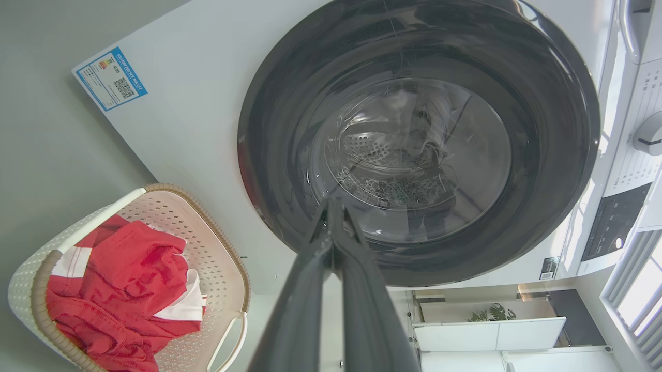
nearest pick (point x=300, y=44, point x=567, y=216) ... Point x=300, y=44
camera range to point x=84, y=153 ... 16.4 inches
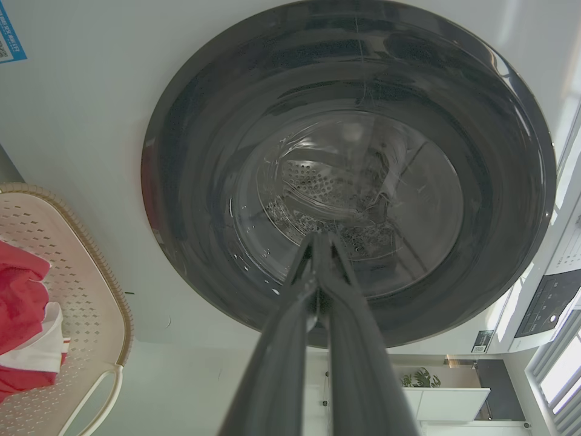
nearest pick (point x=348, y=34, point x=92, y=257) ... Point x=348, y=34
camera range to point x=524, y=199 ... 11.6 inches
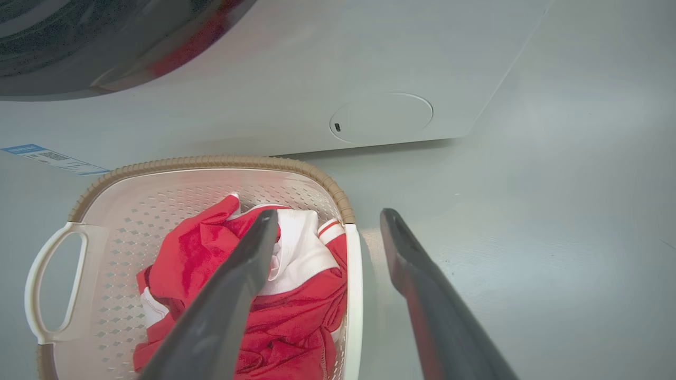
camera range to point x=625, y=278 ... 10.3 inches
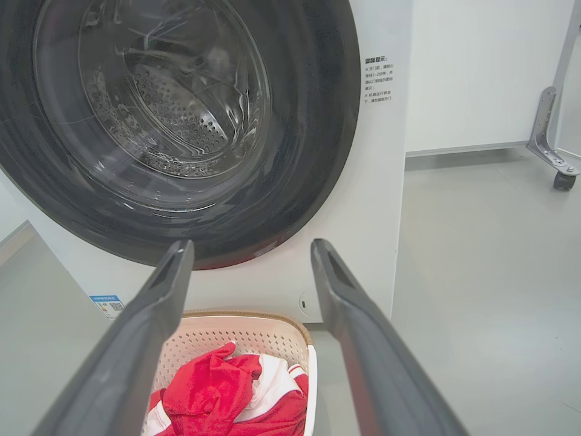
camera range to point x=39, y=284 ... 37.0 inches
